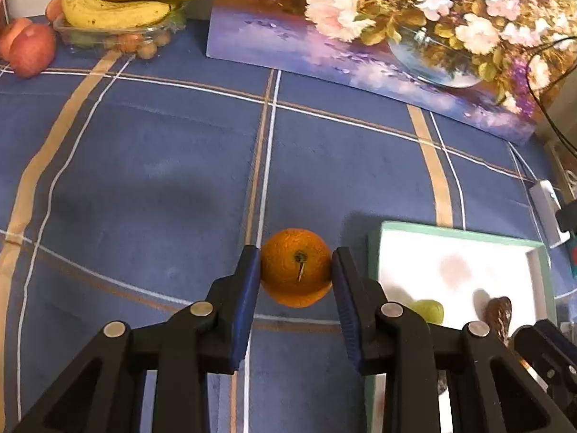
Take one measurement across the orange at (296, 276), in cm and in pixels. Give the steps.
Physical size ≈ 3.6 cm
Endpoints: (296, 228), (296, 307)
Size in pixels = 307 - 228 = 79 px
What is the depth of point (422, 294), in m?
0.248
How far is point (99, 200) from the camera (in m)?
0.220
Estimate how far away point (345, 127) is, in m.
0.336
